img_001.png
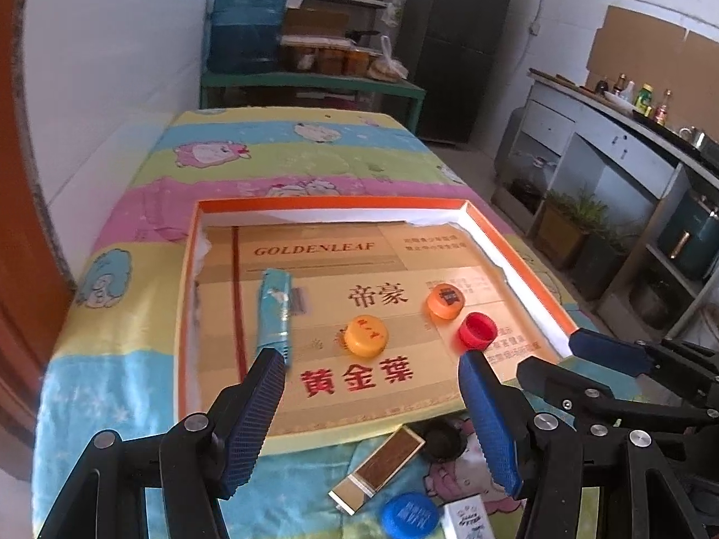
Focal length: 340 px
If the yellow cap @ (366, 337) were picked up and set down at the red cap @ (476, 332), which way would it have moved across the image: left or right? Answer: right
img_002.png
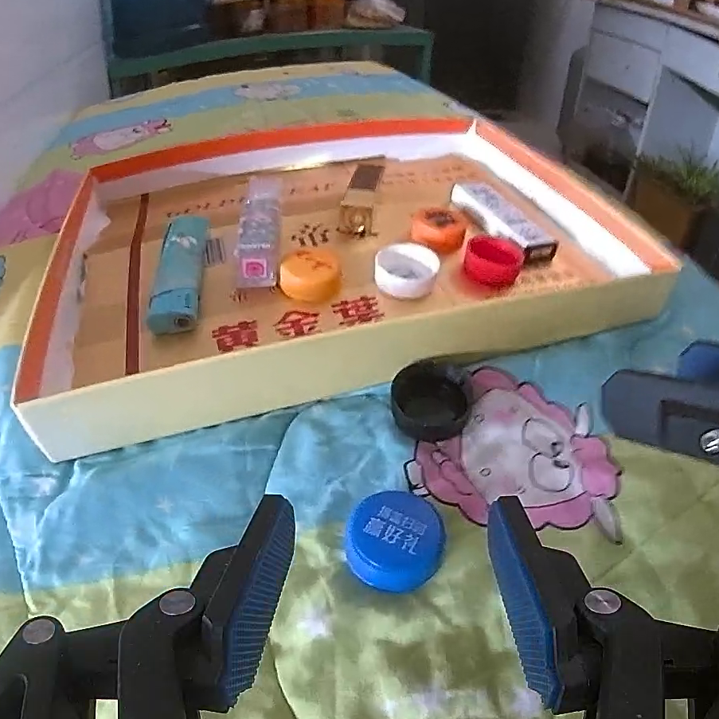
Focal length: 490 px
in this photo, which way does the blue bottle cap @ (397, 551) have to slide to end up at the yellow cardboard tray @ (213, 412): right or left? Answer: left
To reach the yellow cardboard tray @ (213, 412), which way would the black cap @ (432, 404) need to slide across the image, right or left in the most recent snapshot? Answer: left
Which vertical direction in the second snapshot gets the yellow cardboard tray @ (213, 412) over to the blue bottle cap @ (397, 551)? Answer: down
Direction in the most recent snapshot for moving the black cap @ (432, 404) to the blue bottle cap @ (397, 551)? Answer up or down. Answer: down
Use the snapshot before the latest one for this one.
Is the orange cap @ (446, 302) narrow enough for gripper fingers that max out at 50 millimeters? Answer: yep
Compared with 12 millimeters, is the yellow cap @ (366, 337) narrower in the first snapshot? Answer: nope
